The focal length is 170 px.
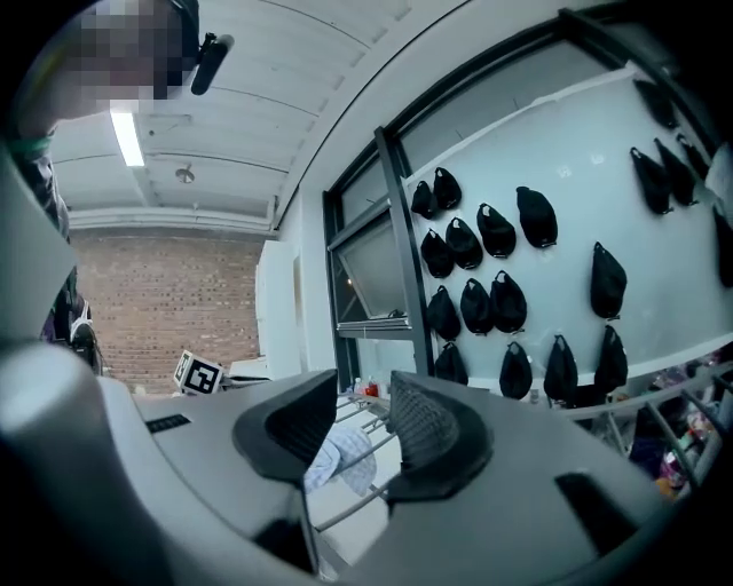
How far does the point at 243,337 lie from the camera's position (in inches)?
80.07

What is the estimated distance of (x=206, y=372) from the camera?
0.228 meters

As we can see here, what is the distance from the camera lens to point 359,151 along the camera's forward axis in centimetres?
136.2

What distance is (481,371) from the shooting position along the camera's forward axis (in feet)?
2.284

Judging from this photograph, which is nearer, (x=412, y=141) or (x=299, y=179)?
(x=412, y=141)

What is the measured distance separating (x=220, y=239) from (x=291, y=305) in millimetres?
1750

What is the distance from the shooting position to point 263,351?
79.04 inches

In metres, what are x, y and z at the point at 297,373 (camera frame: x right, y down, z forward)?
(-0.533, 0.737, 1.339)

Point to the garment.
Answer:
(325, 458)

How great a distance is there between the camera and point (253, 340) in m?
2.106

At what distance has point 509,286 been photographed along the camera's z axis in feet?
1.910

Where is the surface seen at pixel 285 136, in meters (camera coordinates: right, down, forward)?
(-0.738, -1.498, 1.325)

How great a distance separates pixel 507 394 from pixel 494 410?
0.850 m

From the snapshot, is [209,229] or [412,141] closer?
[412,141]

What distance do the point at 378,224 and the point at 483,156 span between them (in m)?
0.824

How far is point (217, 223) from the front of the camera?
183.9 cm

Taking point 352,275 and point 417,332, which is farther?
point 352,275

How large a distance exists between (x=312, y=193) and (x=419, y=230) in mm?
1393
